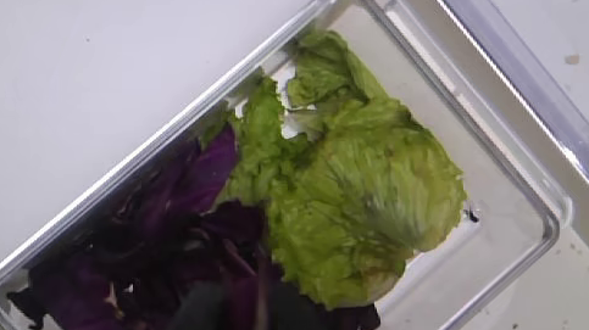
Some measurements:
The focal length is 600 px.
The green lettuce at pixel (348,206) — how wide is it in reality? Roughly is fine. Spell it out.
ten centimetres
